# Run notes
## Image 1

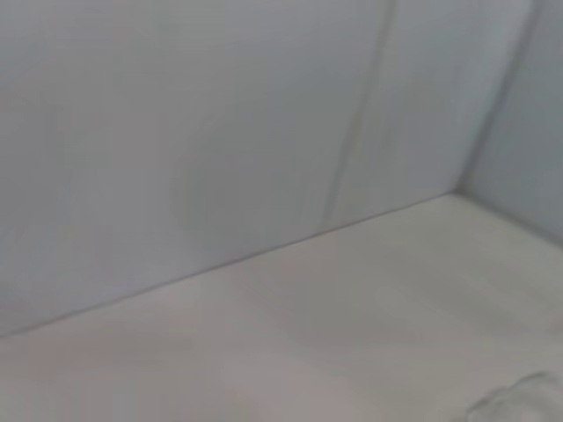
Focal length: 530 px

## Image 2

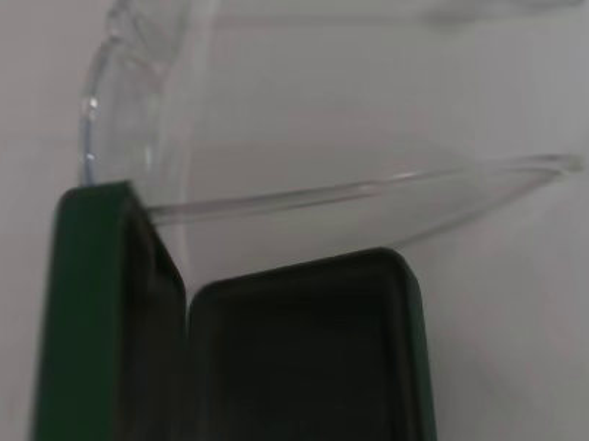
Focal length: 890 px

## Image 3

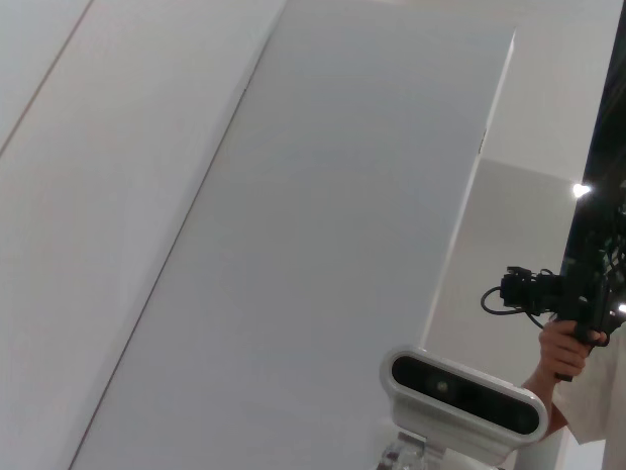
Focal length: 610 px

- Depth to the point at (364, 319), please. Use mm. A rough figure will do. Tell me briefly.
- The point at (364, 319) sits 860 millimeters from the camera.
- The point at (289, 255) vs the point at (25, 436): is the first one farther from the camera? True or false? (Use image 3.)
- true
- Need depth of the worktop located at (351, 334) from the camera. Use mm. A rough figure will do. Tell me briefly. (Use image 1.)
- The distance from the camera to the worktop located at (351, 334) is 525 millimeters.
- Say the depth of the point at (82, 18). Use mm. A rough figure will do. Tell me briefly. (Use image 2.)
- The point at (82, 18) lies at roughly 330 millimeters from the camera.
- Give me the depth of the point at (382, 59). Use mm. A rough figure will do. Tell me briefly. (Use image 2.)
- The point at (382, 59) sits 304 millimeters from the camera.
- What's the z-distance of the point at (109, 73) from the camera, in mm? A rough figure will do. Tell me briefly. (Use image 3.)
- The point at (109, 73) lies at roughly 653 millimeters from the camera.
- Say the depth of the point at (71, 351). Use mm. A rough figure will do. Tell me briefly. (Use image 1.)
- The depth of the point at (71, 351) is 412 millimeters.
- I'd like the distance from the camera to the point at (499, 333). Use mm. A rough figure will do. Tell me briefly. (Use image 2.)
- Relative to the camera, the point at (499, 333) sits at a depth of 250 millimeters.
